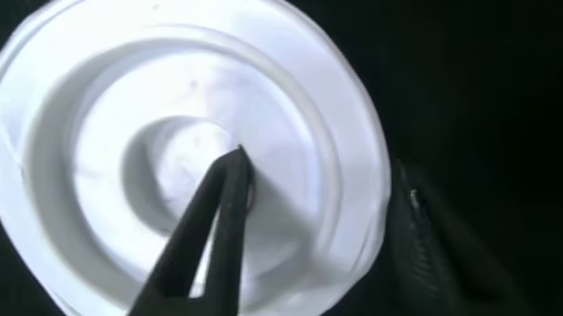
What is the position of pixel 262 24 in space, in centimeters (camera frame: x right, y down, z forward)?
(-0.6, -3.9, 12.7)

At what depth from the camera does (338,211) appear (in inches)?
5.30

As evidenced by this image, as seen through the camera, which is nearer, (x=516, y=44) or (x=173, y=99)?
(x=516, y=44)

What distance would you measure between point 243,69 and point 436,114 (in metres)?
0.060

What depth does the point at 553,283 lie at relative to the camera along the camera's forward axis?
0.133 meters

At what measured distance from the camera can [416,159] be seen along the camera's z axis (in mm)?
126

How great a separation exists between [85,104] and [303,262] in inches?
3.60

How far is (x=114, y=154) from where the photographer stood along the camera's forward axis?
0.475ft

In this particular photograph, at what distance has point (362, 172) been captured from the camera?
0.431 feet

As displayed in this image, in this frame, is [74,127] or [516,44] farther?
[74,127]

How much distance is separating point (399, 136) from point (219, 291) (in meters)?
0.069

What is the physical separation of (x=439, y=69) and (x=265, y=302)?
93mm

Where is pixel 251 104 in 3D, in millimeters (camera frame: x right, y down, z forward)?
(-10, -17, 136)

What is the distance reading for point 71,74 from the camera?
0.134 m

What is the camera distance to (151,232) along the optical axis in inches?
5.88

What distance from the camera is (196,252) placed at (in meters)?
0.107

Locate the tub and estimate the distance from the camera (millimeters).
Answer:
(83, 120), 144 millimeters
